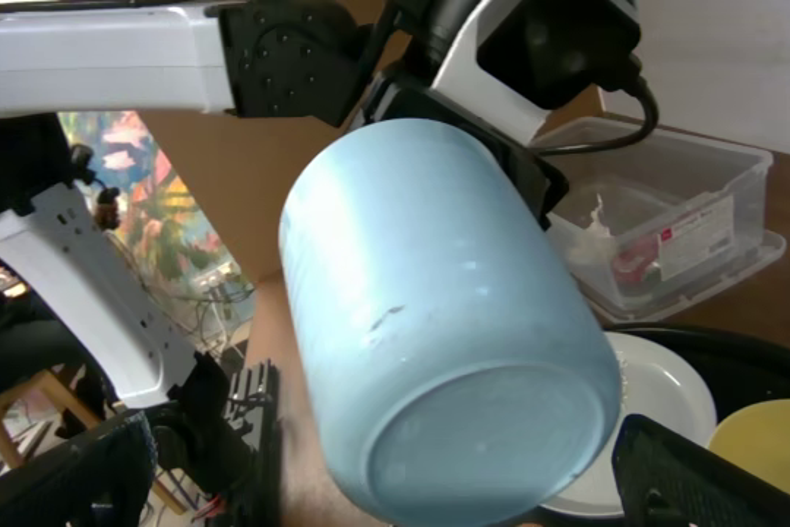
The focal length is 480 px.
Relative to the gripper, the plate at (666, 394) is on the right.
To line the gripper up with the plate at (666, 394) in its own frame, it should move 0.241 m to the right and 0.194 m down.
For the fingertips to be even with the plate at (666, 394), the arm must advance 0.245 m.
